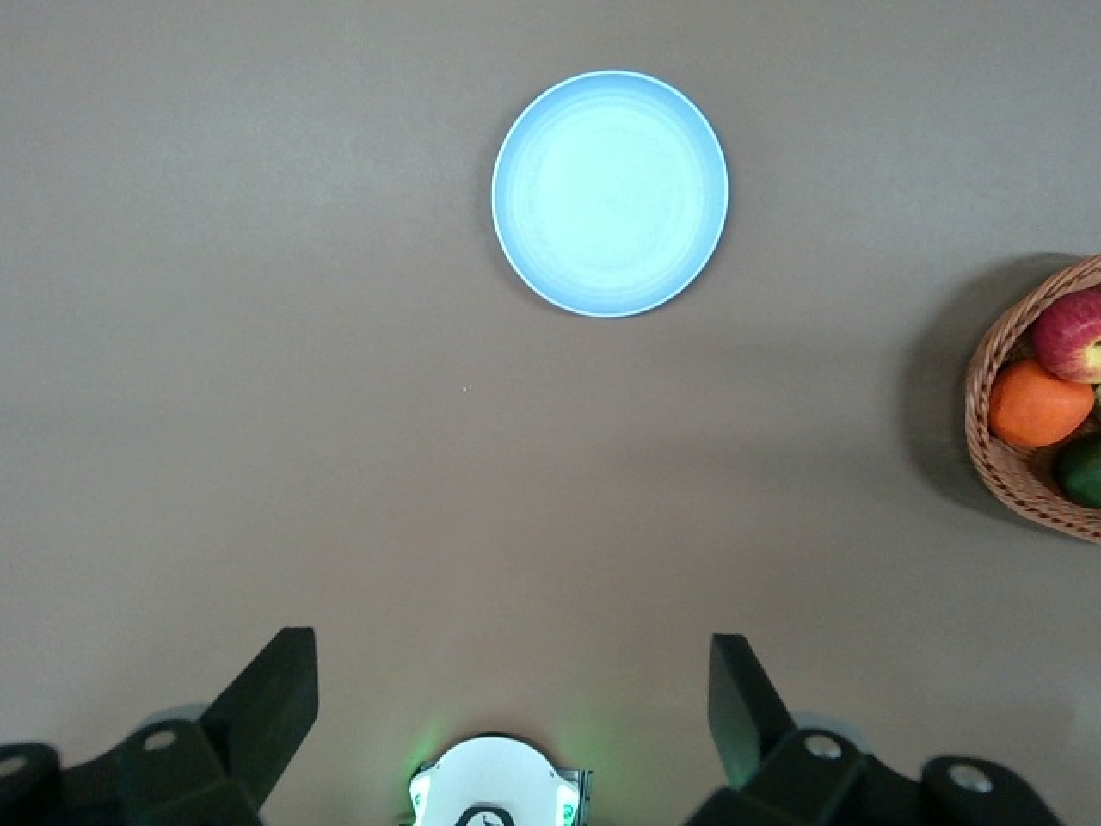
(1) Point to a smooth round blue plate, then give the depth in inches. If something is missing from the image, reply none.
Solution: column 613, row 195, 22.6in
